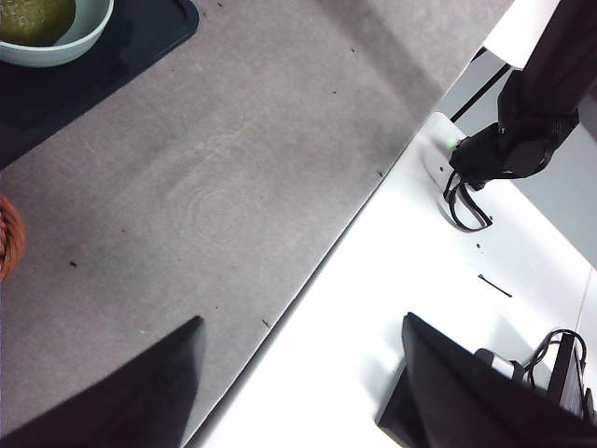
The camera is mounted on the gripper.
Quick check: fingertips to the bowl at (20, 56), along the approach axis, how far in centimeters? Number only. 22.9
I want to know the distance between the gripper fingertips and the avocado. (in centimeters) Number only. 33.8
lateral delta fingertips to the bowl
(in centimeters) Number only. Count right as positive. -21.0
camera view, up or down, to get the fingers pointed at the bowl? up
